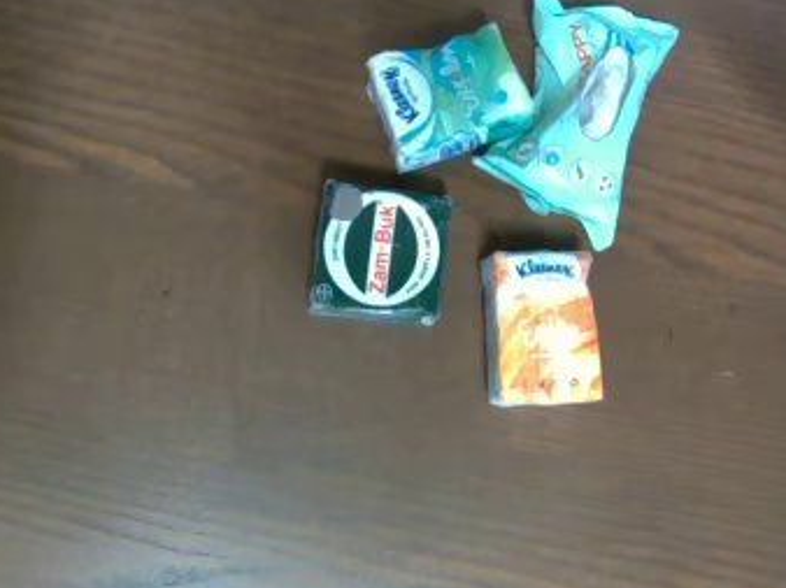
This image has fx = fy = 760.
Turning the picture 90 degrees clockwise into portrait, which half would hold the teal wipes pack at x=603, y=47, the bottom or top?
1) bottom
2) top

1)

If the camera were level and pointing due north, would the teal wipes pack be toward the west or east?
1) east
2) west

1)

